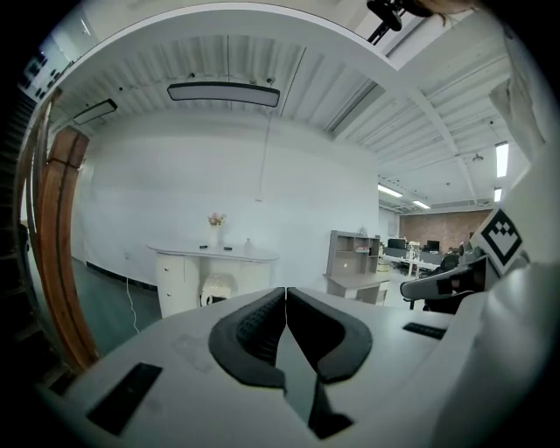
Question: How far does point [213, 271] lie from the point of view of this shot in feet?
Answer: 4.4 feet.

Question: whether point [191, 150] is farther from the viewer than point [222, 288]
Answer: Yes.

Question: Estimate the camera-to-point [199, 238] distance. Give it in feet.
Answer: 4.4 feet.

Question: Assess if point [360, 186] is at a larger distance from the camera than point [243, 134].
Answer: Yes.

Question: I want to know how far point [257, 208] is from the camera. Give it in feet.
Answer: 4.9 feet.

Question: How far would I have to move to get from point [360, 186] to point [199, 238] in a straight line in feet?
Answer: 7.7 feet.

